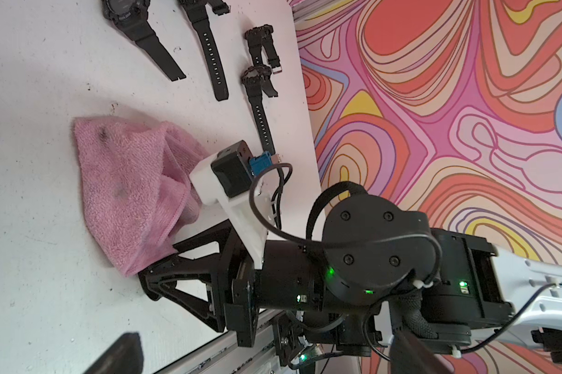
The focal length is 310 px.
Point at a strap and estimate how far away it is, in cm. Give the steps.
Position in the image: (143, 35)
Edges: (133, 25), (180, 79)
Apparent span = sqrt((180 - 133)^2 + (79 - 25)^2) = 72 px
Actual span: about 7.9 cm
Depth = focal length * actual span / apparent span = 310 * 7.9 / 72 = 34.0 cm
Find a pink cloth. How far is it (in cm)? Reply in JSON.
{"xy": [137, 161], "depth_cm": 27.1}
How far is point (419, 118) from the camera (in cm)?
77.4
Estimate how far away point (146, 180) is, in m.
0.275
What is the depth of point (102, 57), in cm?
31.4
